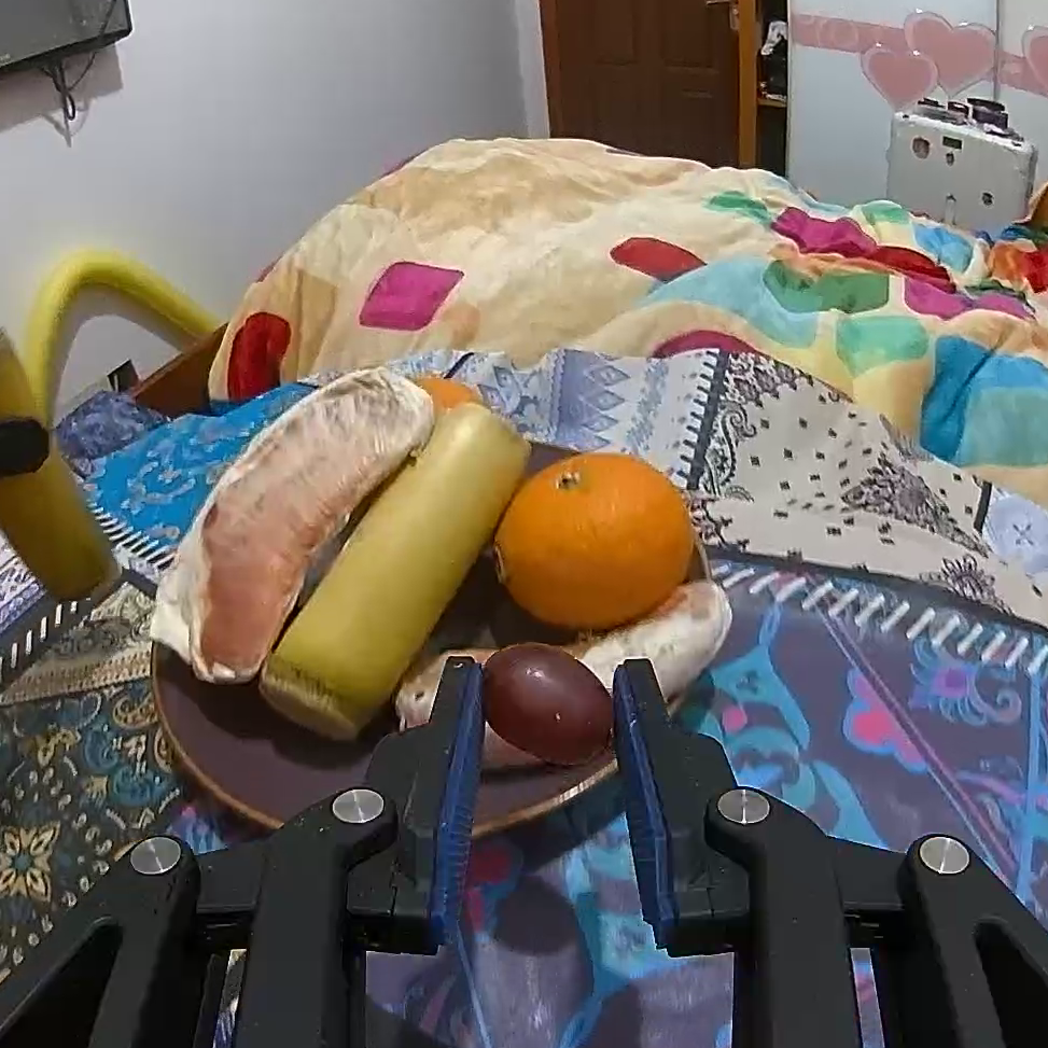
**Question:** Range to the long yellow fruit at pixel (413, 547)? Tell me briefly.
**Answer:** About 19 cm from the camera.

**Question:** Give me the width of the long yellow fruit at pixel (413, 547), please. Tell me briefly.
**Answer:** About 3 cm.

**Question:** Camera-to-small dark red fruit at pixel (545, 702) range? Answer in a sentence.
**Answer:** It's 11 cm away.

